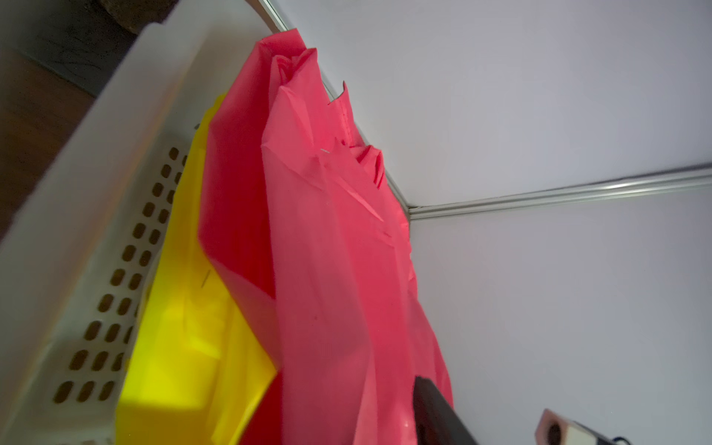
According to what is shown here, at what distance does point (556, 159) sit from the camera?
0.53 meters

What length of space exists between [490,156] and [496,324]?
0.39m

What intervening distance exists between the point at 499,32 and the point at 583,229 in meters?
0.52

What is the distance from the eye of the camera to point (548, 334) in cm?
58.7

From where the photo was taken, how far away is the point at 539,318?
603 millimetres

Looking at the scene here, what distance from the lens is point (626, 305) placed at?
20.88 inches

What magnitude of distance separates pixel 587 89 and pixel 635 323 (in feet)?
1.52

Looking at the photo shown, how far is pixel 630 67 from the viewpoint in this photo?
13.42 inches

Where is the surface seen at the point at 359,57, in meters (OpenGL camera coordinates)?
(0.006, 0.252, -0.374)

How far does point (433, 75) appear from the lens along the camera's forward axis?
391mm

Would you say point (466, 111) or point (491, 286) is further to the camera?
point (491, 286)

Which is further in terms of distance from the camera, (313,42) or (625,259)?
(625,259)

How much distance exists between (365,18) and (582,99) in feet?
1.18

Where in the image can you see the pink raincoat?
(327,270)

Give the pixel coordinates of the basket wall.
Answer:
(77, 193)

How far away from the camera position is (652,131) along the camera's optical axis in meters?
0.43

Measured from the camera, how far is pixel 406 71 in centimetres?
38.9

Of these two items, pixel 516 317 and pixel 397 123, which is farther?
pixel 516 317

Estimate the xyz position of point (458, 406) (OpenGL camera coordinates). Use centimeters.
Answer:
(25.9, -40.1, -62.9)
